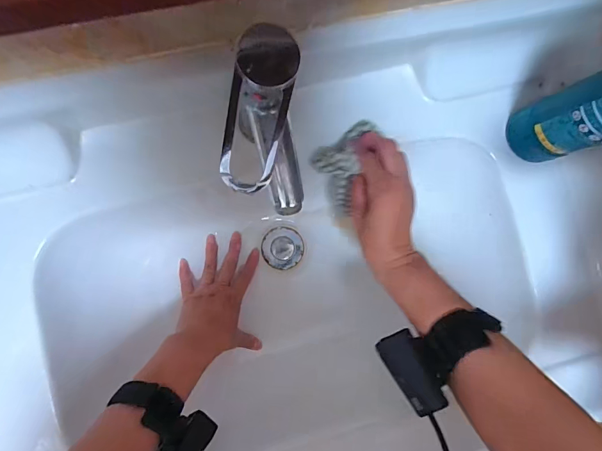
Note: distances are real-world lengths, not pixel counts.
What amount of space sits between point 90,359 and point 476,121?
523mm

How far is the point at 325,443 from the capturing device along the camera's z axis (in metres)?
0.425

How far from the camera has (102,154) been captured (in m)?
0.407

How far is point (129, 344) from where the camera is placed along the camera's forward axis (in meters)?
0.444

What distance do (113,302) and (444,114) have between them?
45.1cm

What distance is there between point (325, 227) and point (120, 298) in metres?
0.283

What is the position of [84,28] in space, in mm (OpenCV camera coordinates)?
(-163, -149, 280)

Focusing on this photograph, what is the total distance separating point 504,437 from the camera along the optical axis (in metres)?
0.280

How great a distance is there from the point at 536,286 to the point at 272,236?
1.133 feet

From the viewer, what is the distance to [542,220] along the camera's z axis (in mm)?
449

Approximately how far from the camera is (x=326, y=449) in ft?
1.382

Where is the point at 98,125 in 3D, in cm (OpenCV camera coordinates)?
(-21.1, -10.4, 38.6)

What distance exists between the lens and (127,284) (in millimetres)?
446

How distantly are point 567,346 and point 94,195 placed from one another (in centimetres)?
57.1

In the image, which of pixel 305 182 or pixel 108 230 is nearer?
pixel 108 230

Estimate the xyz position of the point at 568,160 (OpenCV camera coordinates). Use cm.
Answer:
(31.9, -7.7, 44.1)

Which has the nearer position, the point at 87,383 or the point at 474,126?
the point at 87,383

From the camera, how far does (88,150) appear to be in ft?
1.291

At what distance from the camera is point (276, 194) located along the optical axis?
12.17 inches

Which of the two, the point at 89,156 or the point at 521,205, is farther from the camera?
the point at 521,205

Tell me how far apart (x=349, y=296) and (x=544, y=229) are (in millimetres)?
252
